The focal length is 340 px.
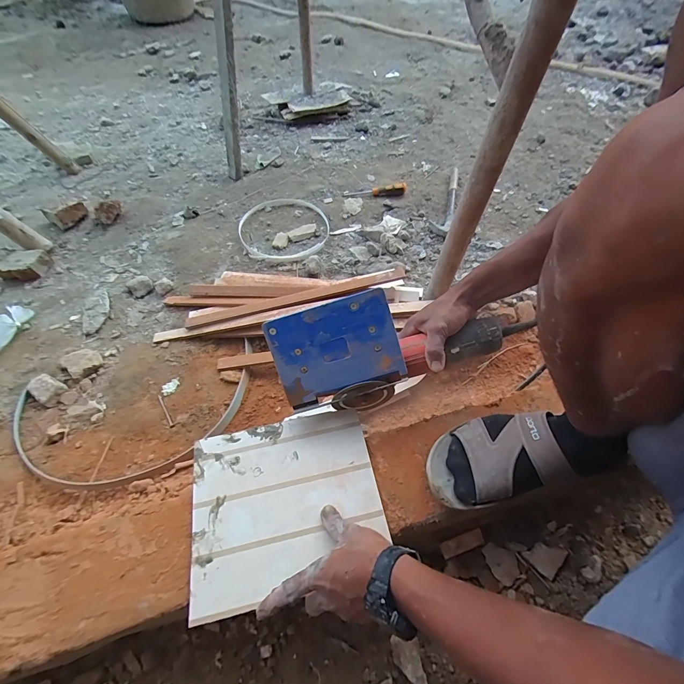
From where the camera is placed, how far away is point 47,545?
44.4cm

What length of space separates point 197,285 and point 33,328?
0.381 meters

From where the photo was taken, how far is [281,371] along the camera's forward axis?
0.493 m

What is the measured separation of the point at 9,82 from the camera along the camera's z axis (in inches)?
62.87

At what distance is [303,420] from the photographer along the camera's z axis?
1.721 feet

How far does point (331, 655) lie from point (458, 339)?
47.2 cm

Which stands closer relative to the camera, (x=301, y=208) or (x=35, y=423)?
(x=35, y=423)

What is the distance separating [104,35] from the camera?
6.440 feet

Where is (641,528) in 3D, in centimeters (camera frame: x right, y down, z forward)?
(46.4, 28.9, 52.5)

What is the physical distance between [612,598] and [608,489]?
0.975ft

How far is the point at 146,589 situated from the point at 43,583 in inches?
5.33

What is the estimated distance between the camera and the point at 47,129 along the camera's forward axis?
1344 millimetres

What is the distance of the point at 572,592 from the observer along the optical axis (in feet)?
1.560

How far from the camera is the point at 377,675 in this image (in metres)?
0.454

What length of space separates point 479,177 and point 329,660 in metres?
0.704

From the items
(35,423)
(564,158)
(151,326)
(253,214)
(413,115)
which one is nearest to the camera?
(35,423)

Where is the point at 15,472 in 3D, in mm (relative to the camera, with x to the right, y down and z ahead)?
(-587, 235, 610)

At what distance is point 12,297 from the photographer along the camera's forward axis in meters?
0.836

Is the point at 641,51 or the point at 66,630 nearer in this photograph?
the point at 66,630

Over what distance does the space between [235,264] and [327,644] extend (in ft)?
2.645

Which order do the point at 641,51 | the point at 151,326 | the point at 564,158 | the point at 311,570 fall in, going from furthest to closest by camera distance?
1. the point at 641,51
2. the point at 564,158
3. the point at 151,326
4. the point at 311,570

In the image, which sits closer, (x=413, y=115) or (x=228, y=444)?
(x=228, y=444)

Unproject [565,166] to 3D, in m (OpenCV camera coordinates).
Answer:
(0.761, -0.598, 1.158)
